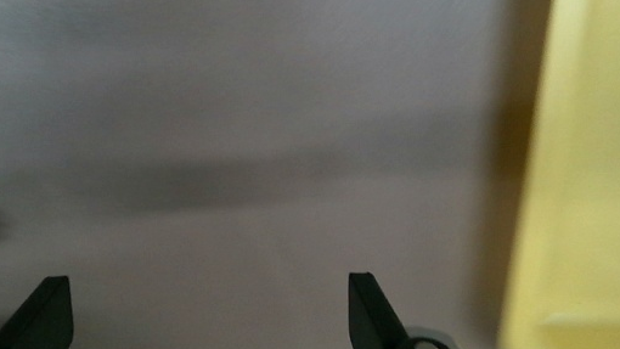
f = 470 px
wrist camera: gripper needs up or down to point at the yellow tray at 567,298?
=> down
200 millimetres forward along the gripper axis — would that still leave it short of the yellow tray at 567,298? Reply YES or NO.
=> NO
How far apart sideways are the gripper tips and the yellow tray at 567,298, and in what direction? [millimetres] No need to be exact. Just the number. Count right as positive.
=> 202
